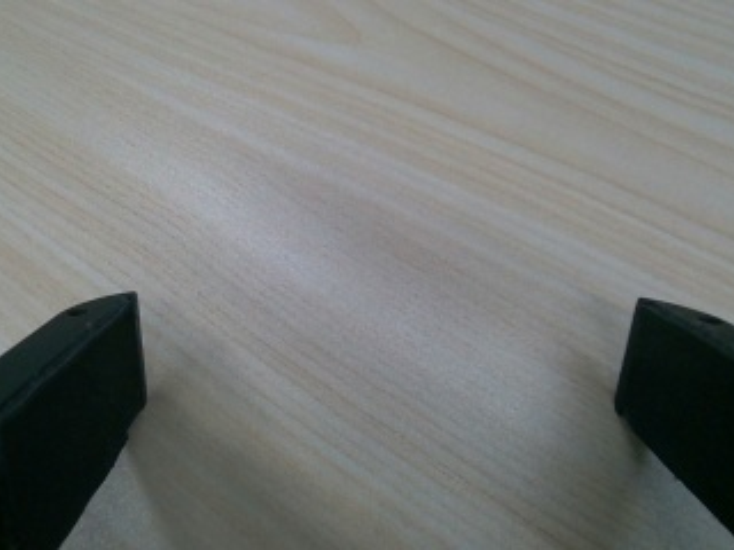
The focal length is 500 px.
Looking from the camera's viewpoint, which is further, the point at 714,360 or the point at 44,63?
the point at 44,63

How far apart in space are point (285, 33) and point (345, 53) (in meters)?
0.02

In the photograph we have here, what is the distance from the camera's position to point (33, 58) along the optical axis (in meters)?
0.14

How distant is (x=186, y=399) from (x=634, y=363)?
0.267ft

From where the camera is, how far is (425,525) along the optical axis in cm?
9.0

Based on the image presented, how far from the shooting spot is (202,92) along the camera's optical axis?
133mm

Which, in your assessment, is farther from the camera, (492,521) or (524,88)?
(524,88)

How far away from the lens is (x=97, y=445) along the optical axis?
0.207 ft

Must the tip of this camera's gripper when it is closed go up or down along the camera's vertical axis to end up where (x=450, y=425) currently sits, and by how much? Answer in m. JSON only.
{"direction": "down", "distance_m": 0.023}

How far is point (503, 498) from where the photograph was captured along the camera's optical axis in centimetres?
9.3

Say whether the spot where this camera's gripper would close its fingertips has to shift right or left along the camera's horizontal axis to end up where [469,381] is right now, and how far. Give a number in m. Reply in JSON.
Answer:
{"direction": "right", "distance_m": 0.020}

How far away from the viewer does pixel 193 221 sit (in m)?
0.12

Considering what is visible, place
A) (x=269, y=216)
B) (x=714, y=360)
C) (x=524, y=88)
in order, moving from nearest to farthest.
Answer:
(x=714, y=360)
(x=269, y=216)
(x=524, y=88)

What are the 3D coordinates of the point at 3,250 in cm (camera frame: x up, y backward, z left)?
(0.6, -10.7, 8.3)

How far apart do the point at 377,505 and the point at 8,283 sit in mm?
92

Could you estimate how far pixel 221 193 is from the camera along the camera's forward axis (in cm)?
11.9

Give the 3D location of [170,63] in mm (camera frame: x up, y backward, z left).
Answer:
(60, -137, 56)

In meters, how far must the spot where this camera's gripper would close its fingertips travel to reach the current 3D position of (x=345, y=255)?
0.01

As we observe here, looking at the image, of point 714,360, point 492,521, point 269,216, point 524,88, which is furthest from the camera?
point 524,88

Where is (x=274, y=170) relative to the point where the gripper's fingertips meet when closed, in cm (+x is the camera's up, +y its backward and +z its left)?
(3.2, -1.0, 2.3)

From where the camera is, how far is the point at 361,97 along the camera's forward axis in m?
0.14

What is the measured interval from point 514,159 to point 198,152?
80 mm

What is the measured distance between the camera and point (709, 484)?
7.2 centimetres

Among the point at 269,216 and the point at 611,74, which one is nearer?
the point at 269,216

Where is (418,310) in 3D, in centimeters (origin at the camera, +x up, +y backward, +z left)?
(-0.8, -10.9, -1.1)

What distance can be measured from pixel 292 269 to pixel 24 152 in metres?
0.08

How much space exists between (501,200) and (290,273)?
0.177 ft
